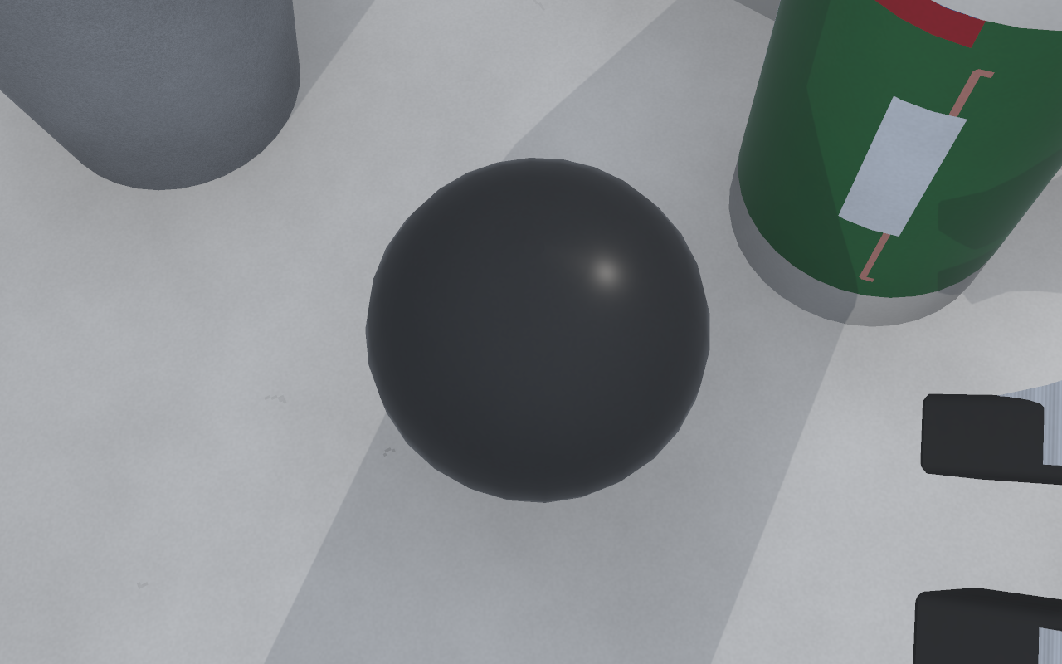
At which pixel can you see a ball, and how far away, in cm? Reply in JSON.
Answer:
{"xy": [538, 329], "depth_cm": 17.7}

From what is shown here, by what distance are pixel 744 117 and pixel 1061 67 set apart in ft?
0.370

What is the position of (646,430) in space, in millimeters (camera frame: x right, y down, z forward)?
(20, 17, 189)

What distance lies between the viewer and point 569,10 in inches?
11.26

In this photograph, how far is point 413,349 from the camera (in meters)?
0.185

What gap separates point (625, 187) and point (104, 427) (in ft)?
0.425

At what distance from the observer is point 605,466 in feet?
0.626

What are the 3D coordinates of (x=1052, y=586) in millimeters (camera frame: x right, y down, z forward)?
(107, 52, 220)

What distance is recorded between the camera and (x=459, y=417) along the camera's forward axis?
0.183 metres

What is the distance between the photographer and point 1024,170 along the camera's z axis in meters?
0.189

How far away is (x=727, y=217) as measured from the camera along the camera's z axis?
10.17 inches

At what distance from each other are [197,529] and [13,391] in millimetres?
56

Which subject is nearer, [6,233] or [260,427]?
[260,427]

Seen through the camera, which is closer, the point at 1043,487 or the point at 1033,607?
the point at 1033,607

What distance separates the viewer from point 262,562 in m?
0.226

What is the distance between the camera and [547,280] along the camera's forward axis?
7.00 inches

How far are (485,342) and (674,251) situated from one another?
0.131 feet

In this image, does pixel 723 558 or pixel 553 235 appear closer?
pixel 553 235
